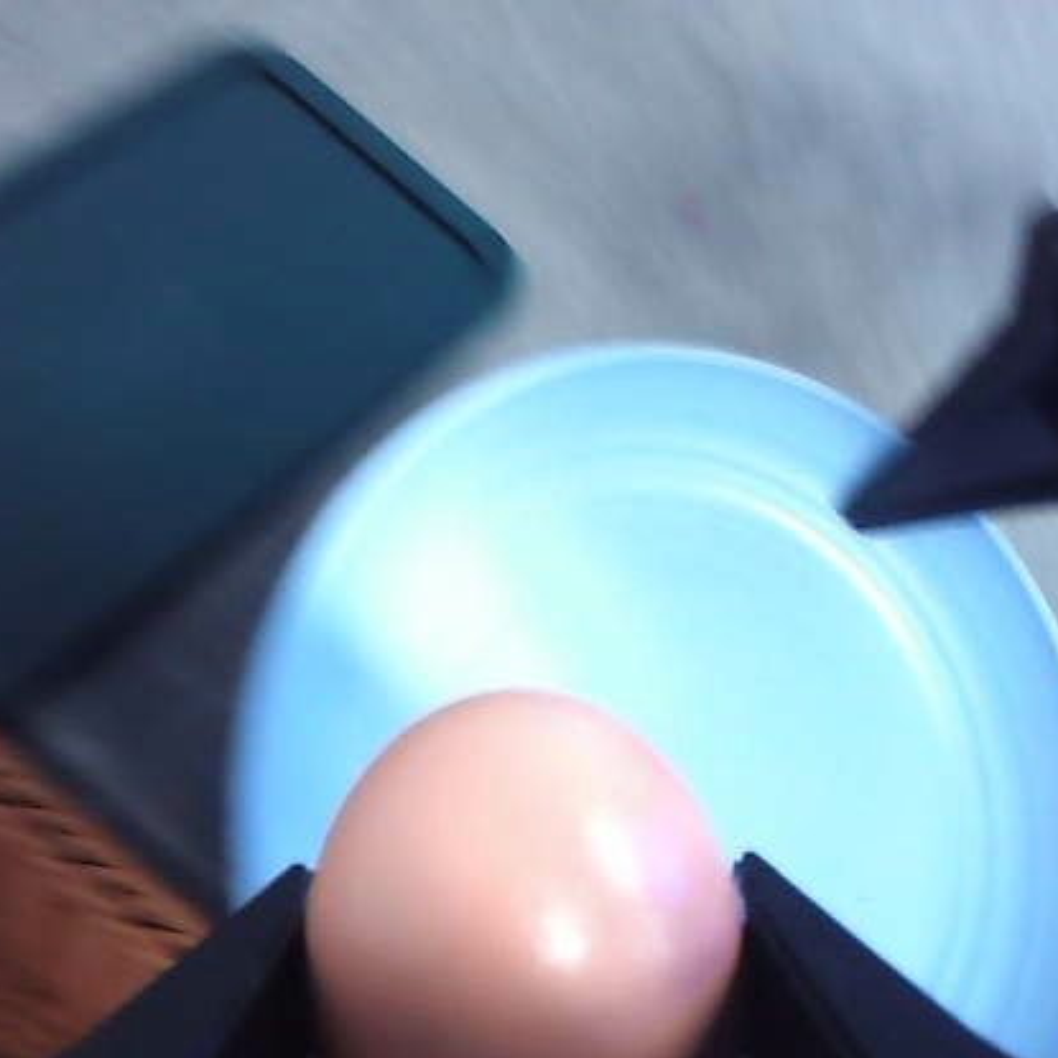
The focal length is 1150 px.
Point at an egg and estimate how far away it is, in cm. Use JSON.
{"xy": [523, 911], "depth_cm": 9.2}
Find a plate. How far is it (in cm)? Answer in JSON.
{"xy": [608, 523], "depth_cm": 27.6}
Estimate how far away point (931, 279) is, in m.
0.479
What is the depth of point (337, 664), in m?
0.249
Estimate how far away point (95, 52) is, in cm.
45.0
